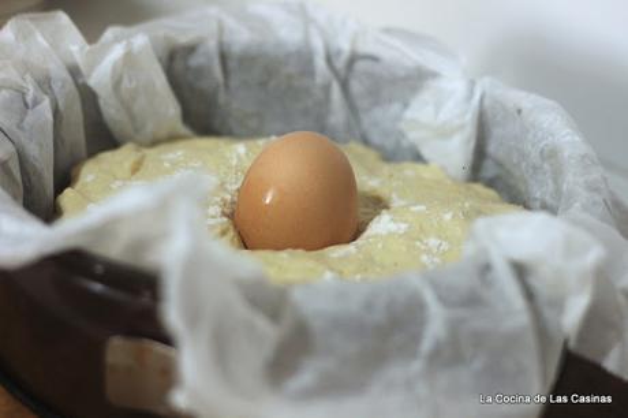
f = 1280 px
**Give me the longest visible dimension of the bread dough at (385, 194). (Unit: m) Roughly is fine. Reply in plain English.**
The actual length of the bread dough at (385, 194) is close to 0.17 m.

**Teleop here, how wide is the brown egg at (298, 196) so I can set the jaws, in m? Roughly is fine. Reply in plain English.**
From the image, the width of the brown egg at (298, 196) is estimated at 0.04 m.

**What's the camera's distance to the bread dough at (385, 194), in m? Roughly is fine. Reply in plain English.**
The camera depth at the bread dough at (385, 194) is 0.52 m.

